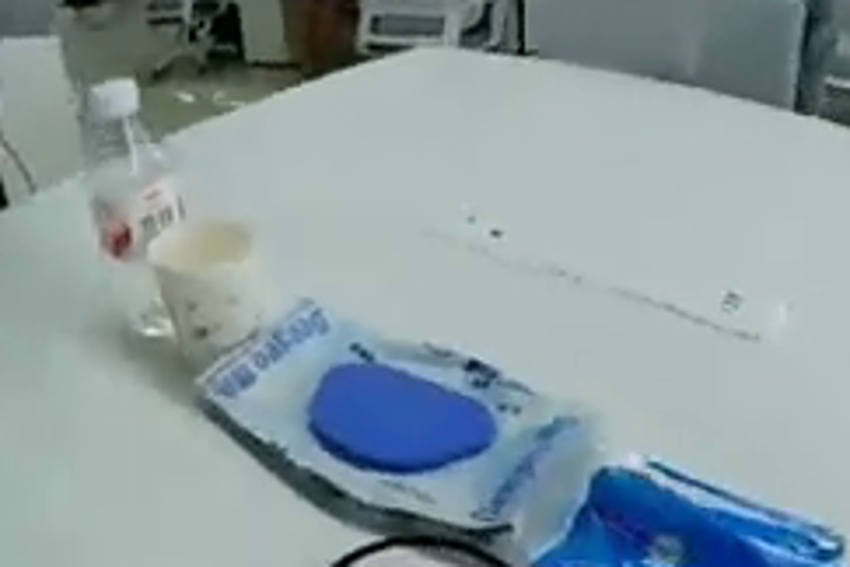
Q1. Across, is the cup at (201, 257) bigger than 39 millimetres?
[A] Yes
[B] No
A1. [A] Yes

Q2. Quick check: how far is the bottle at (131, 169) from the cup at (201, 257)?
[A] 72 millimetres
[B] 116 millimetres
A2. [A] 72 millimetres

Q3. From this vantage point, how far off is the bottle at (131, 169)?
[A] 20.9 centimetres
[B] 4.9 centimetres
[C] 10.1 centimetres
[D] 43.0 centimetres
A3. [D] 43.0 centimetres

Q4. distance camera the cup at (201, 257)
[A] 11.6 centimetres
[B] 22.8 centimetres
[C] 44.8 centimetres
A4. [C] 44.8 centimetres

